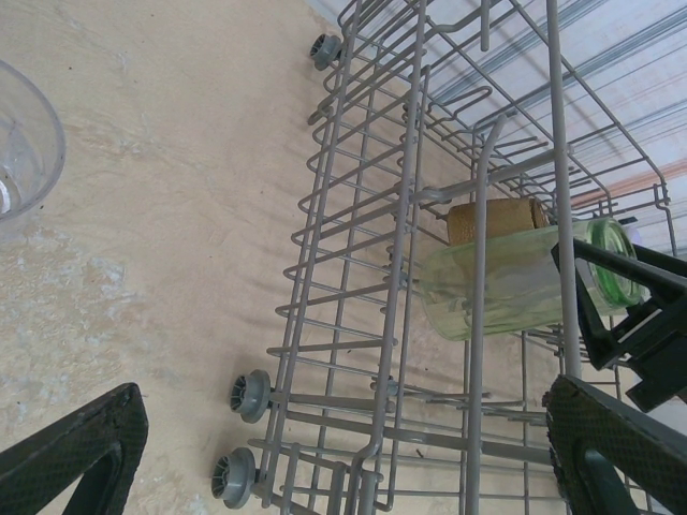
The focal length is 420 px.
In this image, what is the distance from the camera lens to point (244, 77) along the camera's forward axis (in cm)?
37.6

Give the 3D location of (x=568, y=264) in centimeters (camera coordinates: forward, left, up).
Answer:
(15.0, -8.3, -0.3)

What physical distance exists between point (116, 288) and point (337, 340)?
0.566 ft

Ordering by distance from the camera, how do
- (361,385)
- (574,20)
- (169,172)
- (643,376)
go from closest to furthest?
(643,376) → (169,172) → (361,385) → (574,20)

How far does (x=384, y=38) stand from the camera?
492 millimetres

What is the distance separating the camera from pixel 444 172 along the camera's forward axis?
537mm

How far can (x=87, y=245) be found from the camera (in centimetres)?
26.9

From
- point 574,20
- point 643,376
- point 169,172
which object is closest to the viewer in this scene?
point 643,376

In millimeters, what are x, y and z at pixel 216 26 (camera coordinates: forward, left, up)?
(371, 110, 204)

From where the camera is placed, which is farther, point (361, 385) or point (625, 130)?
point (625, 130)

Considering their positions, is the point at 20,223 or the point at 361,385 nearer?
the point at 20,223

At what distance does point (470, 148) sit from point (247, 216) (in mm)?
352

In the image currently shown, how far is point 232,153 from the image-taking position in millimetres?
351

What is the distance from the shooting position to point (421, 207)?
0.48 m

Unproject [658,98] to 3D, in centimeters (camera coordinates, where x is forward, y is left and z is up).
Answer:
(53.6, -41.3, 20.3)

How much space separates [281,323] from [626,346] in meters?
0.23

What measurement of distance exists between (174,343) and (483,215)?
8.66 inches

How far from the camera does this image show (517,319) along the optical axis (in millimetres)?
293

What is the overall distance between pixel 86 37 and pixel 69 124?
7.3cm

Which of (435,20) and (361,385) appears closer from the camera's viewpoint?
(361,385)

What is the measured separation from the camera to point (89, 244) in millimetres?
270

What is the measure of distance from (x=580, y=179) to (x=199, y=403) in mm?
669

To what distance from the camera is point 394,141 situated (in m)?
0.48
